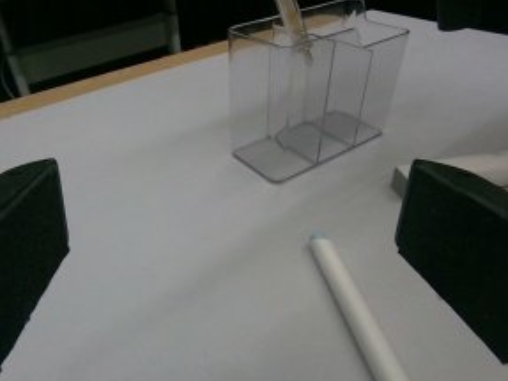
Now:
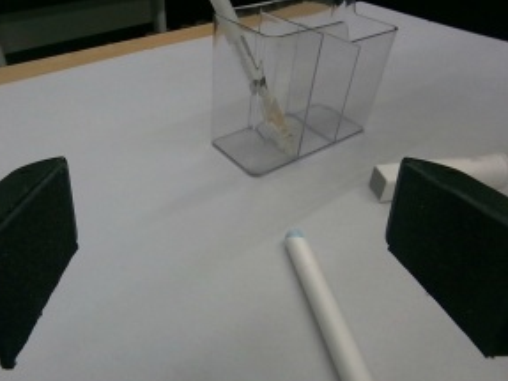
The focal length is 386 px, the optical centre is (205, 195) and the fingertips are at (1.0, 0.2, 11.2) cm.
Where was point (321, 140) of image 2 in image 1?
[340, 146]
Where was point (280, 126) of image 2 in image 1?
[298, 134]
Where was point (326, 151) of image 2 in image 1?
[346, 156]
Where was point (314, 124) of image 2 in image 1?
[332, 131]
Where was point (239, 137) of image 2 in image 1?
[259, 147]
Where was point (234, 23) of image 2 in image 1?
[248, 38]
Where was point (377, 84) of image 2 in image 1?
[393, 87]
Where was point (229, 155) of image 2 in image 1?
[250, 164]
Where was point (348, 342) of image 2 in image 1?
[381, 342]
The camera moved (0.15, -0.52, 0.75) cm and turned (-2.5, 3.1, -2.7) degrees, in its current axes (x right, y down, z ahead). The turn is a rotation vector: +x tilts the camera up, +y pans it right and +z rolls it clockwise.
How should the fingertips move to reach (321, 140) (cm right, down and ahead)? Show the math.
Same point in image 1: (340, 146)
Lens distortion: small
With the camera's turn undone = (340, 146) rotated by (2.5, -3.1, 2.7) degrees = (320, 136)
Shift in y = 136 - 140 = -4 px, too small to triangulate
Depth by eye ≈ 30.5 cm
Right of the camera = (x - centre x) × depth / focal length = (321 - 205) × 30.5 / 386 = 9.2 cm
Down from the camera = (y - centre y) × depth / focal length = (140 - 195) × 30.5 / 386 = -4.3 cm
Offset = (right, down, depth) - fingertips = (9.2, -4.3, 30.5) - (1.0, 0.2, 11.2) = (8.2, -4.5, 19.3) cm
Is that point where the fingertips would close? no
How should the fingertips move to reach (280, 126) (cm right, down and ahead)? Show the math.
Same point in image 1: (298, 134)
Lens distortion: small
With the camera's turn undone = (298, 134) rotated by (2.5, -3.1, 2.7) degrees = (280, 121)
Shift in y = 121 - 126 = -5 px, too small to triangulate
Depth by eye ≈ 26.8 cm
Right of the camera = (x - centre x) × depth / focal length = (280 - 205) × 26.8 / 386 = 5.2 cm
Down from the camera = (y - centre y) × depth / focal length = (126 - 195) × 26.8 / 386 = -4.8 cm
Offset = (right, down, depth) - fingertips = (5.2, -4.8, 26.8) - (1.0, 0.2, 11.2) = (4.2, -5.0, 15.6) cm
Is that point where the fingertips would close? no
